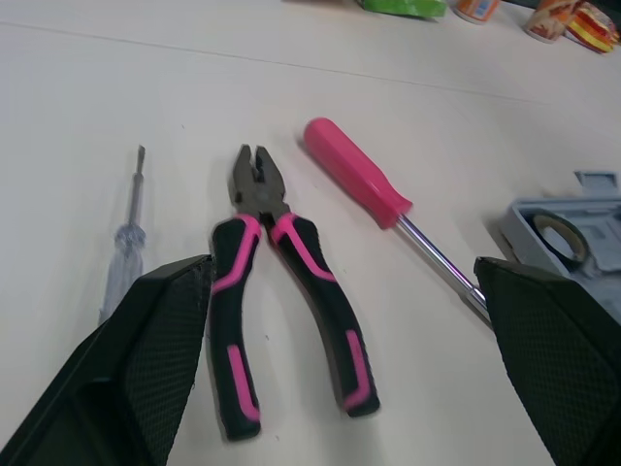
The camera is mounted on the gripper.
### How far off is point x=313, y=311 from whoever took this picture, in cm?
Approximately 16.7 cm.

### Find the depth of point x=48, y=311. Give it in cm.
Estimated at 12.9 cm.

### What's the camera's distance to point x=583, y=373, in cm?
6.3 cm.

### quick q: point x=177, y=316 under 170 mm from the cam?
Yes

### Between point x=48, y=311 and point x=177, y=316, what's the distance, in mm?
It comes to 83 mm.

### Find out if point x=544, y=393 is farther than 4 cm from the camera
Yes

